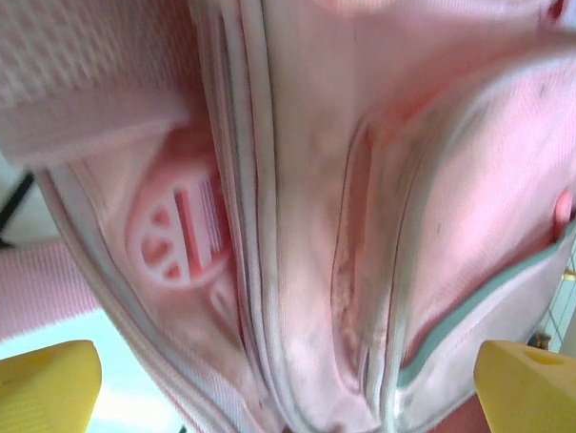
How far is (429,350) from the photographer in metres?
0.135

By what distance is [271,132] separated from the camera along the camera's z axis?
8.9 cm

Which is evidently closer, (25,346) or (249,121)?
(249,121)

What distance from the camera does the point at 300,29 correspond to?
8.6 cm

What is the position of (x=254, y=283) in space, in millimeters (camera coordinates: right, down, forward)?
(-9, 18, 100)

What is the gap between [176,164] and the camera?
8.7 cm

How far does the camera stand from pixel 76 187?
0.245 ft

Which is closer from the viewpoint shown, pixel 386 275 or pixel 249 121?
pixel 249 121

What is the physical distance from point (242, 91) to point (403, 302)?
0.243 feet

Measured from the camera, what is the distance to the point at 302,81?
0.091m

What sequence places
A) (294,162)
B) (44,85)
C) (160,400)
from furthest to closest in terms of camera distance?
(160,400) > (294,162) > (44,85)

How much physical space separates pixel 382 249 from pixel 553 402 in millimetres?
50

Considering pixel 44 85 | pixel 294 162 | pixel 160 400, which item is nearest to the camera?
pixel 44 85

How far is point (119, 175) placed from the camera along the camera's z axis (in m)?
0.079

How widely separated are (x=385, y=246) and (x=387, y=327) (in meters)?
0.027

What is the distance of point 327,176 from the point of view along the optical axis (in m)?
0.104

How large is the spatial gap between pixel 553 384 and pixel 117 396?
13.4cm

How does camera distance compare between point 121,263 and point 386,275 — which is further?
point 386,275

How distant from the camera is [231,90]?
8.3 cm

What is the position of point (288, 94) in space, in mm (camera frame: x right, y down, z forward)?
(0, -29, 90)

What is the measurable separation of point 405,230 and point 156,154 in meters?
0.066

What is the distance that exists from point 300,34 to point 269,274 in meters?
0.059

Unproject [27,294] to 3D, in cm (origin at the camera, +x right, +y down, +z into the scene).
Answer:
(-7.7, 2.3, 10.9)
